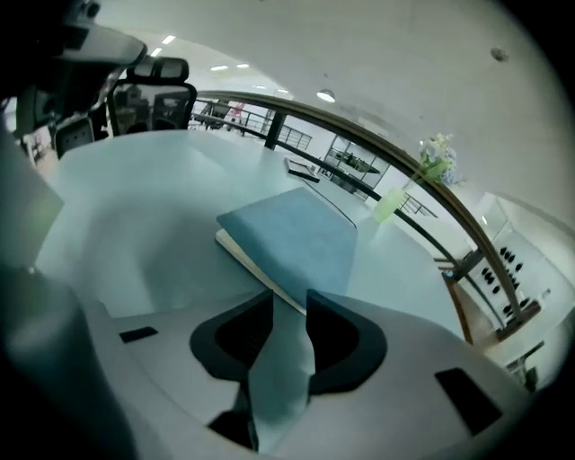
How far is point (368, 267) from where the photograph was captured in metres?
0.187

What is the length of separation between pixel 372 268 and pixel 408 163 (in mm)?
540

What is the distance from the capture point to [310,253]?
161 mm

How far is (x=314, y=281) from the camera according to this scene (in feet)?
0.443

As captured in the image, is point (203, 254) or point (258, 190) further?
point (258, 190)

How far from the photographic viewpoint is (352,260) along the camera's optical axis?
18.4 centimetres

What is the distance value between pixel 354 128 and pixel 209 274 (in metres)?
0.691

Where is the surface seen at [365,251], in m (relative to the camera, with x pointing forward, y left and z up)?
(0.219, -0.136, -0.044)

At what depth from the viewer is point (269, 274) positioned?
0.127 m

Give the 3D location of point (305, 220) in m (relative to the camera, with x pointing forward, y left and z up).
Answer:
(0.207, -0.026, 0.008)

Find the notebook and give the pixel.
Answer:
(292,238)

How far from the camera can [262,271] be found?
0.418ft

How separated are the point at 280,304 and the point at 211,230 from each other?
108 mm

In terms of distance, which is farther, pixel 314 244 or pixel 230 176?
pixel 230 176

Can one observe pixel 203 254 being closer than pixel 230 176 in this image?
Yes

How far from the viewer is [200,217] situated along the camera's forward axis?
0.151 metres

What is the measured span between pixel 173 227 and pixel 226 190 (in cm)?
10.9

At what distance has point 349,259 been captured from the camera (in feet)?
0.603
